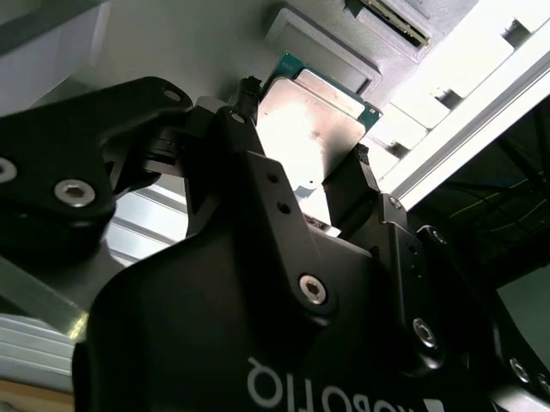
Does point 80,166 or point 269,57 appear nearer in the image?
point 80,166

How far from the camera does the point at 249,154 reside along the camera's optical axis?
9.5cm

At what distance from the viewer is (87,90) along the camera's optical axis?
0.186 metres

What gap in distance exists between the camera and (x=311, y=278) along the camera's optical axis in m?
0.072

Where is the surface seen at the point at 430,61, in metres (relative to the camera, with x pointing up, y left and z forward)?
(0.076, -0.084, 0.179)

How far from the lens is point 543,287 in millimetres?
1025

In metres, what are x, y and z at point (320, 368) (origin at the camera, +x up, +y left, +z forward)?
(-0.032, -0.009, 0.066)

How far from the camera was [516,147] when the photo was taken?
109.7 cm

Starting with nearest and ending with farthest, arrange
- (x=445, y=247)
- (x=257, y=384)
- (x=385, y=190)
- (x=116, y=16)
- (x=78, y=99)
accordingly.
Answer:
(x=257, y=384) → (x=78, y=99) → (x=445, y=247) → (x=116, y=16) → (x=385, y=190)

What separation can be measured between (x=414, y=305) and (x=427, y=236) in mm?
40

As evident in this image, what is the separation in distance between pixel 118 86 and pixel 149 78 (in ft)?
0.045

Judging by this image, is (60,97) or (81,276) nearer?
(81,276)

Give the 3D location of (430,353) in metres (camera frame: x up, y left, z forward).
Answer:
(-0.032, -0.034, 0.074)

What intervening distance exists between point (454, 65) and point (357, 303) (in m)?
0.158

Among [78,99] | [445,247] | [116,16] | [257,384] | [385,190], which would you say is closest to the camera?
[257,384]

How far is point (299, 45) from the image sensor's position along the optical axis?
0.526 feet

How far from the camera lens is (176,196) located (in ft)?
0.761

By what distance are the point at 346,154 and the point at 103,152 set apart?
11.0cm

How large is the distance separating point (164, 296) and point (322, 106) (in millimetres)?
109

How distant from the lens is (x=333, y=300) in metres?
0.070

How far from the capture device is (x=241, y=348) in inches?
2.42
